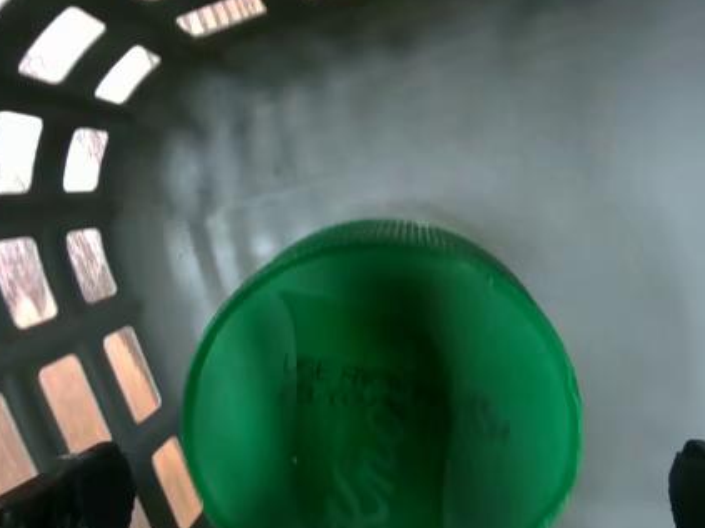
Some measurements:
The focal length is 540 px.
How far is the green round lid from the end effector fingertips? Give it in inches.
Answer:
0.6 inches
